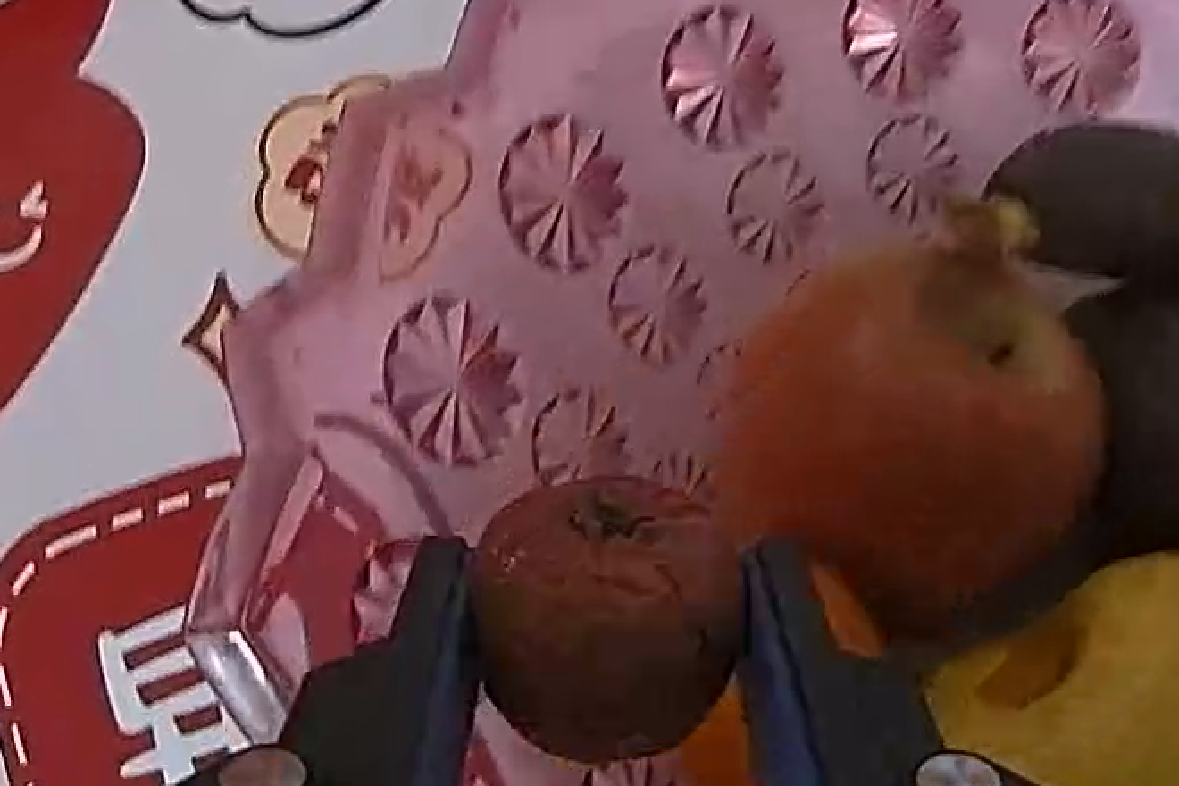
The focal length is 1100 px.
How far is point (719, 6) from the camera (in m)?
0.215
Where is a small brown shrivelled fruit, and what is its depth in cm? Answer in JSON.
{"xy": [611, 620], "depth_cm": 10.1}
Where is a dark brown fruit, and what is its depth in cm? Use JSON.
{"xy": [1133, 175], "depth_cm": 19.5}
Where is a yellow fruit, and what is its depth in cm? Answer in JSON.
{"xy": [1153, 727], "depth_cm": 12.9}
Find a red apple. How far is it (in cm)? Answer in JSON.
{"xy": [910, 442], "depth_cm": 16.7}
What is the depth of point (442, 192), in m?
0.187
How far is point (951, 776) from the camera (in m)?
0.076
